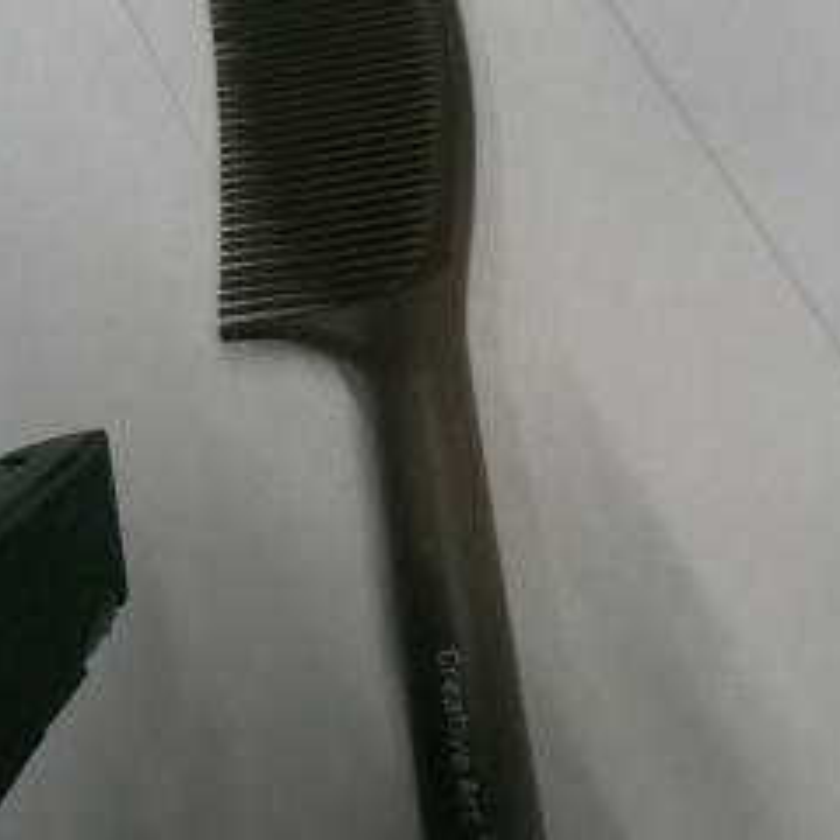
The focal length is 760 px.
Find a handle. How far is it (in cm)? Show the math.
Location: (470, 740)
Endpoints: (397, 601), (501, 584)
Apparent span = √((501 − 397)² + (601 − 584)²) = 105 px
Physical span ≈ 1.7 cm
Depth = focal length × physical span / apparent span = 760 × 1.7 / 105 = 12.3 cm
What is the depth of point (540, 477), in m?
0.142
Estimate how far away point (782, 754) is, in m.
0.132
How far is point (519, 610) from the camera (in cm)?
13.7
